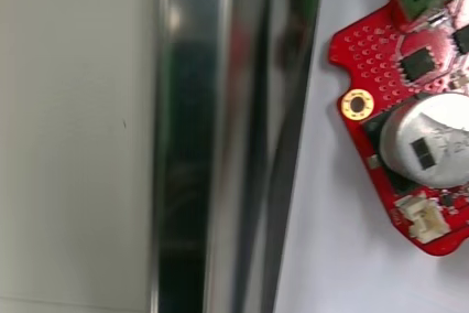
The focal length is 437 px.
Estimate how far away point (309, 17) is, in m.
0.086
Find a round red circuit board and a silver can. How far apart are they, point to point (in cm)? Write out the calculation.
Round red circuit board: pixel (380, 49), depth ≈ 8.4 cm
Silver can: pixel (441, 141), depth ≈ 7.1 cm
Difference in the image plane ≈ 2.1 cm
Depth difference = 8.4 - 7.1 = 1.3 cm
Total distance = √(difference in the image plane² + depth difference²) = √(2.1² + 1.3²) = 2.5 cm
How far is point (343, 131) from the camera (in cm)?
9.4
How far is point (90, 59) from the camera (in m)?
0.095
